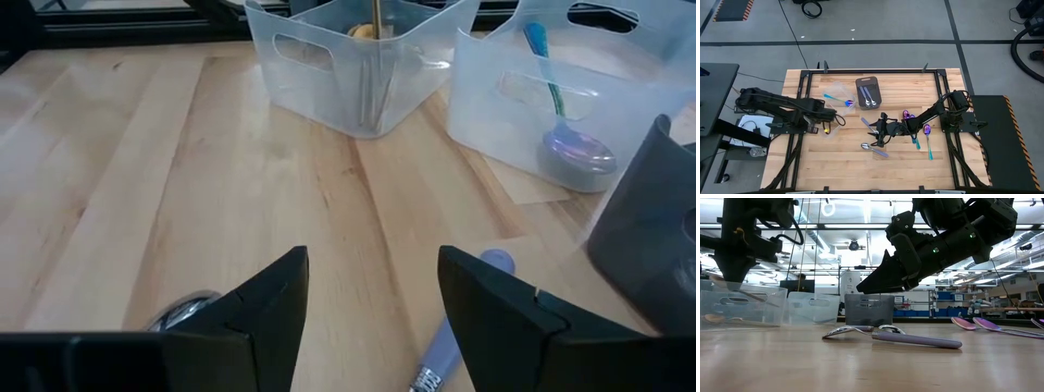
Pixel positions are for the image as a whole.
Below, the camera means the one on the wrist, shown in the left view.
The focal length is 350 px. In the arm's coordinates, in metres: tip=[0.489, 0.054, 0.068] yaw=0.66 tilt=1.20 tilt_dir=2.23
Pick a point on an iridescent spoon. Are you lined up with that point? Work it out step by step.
Iridescent spoon: pixel (566, 142)
Spot straight below the gripper: (367, 362)
Error right in the image ≈ 0.133 m
Error up in the image ≈ 0.124 m
Image right, in the arm's axes = (cos(yaw), sin(yaw)) = (cos(0.66), sin(0.66)) = (0.790, 0.613)
Image up, in the arm's axes = (-sin(yaw), cos(yaw)) = (-0.613, 0.790)
Move = error right * image right + error up * image up = 0.133 * (0.790, 0.613) + 0.124 * (-0.613, 0.790) = (0.029, 0.179) m
Target = tip + move = (0.489, 0.054) + (0.029, 0.179) = (0.518, 0.233) m
Distance to move = sqrt(0.029^2 + 0.179^2) = 0.181 m
Lined up (within 0.02 m)? 0.181 >= 0.02, so no
